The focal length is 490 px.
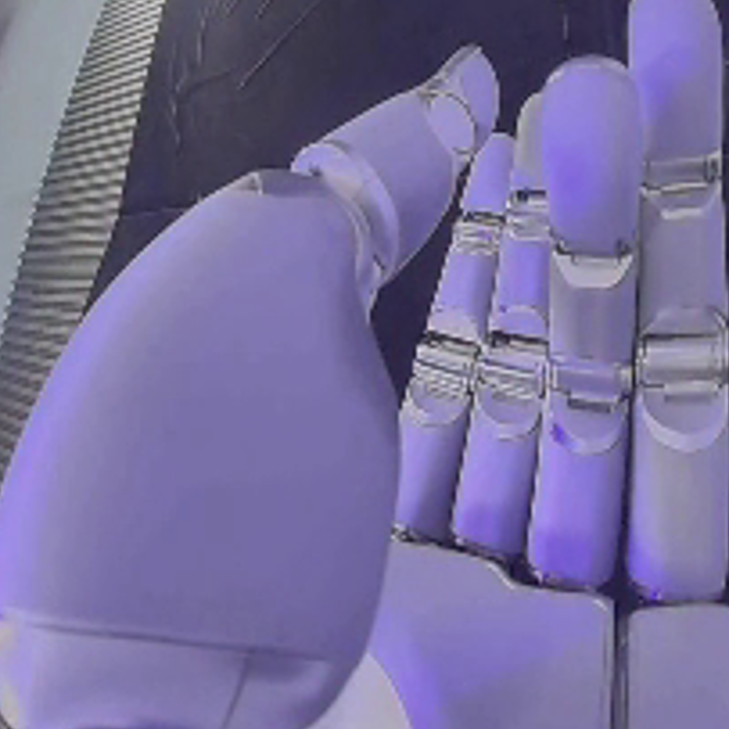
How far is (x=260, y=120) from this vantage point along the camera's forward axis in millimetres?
928

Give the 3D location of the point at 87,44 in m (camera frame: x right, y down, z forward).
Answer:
(-0.935, -0.822, 1.312)

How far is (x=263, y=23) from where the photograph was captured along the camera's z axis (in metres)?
0.986

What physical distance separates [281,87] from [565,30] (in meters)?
0.566

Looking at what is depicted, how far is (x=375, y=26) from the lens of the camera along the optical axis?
85.7 centimetres

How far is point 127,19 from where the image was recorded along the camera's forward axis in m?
1.254

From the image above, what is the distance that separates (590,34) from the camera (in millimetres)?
673

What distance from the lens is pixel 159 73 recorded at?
1106mm

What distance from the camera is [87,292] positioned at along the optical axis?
1.025 metres

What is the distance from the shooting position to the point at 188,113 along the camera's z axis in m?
1.026

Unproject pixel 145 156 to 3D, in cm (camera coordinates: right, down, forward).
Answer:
(-53.2, -38.9, 105.3)

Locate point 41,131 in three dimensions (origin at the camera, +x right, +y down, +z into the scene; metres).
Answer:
(-1.054, -0.567, 1.285)

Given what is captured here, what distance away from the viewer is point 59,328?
1041mm
